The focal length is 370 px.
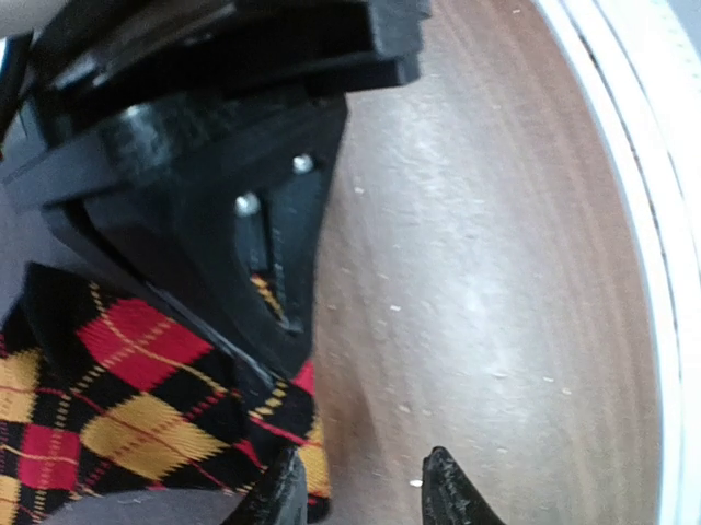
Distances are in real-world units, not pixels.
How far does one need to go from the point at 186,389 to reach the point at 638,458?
8.08 inches

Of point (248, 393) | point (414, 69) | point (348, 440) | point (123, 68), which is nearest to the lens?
point (123, 68)

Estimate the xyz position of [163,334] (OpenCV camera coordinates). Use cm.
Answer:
(-6.5, 2.0, 11.0)

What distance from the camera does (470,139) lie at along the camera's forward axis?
0.431 feet

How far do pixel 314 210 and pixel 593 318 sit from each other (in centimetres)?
12.0

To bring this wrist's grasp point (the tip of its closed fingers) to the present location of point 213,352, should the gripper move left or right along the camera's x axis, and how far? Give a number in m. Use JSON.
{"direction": "left", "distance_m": 0.050}

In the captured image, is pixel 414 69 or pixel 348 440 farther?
pixel 348 440

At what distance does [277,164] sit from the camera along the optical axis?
66mm

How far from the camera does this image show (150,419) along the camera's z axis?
0.361 feet

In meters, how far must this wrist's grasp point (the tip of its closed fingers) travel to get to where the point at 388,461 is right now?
0.04

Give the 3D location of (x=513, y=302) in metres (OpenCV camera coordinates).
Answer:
(0.057, 0.011, 0.129)

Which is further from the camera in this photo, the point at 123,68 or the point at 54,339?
the point at 54,339

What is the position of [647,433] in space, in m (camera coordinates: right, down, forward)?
(0.142, 0.079, 0.133)

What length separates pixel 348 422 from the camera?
0.12 m

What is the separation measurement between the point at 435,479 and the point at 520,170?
115 millimetres

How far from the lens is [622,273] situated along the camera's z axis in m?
0.13

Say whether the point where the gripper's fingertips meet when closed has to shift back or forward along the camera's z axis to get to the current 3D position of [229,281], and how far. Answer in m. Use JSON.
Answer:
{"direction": "back", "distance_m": 0.028}

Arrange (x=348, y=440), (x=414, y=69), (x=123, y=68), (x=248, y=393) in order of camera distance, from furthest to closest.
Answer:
1. (x=348, y=440)
2. (x=248, y=393)
3. (x=414, y=69)
4. (x=123, y=68)

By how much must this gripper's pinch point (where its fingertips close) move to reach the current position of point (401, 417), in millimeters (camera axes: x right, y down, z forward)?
(14, -2, 31)

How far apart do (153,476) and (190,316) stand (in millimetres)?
75

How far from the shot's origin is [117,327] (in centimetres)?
10.8

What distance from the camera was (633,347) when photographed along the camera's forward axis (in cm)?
13.3

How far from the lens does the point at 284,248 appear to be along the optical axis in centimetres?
9.7

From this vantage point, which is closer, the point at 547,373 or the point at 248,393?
the point at 248,393

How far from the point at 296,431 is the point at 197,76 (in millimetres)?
94

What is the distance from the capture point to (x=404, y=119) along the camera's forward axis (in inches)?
5.10

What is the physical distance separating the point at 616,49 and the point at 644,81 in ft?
0.08
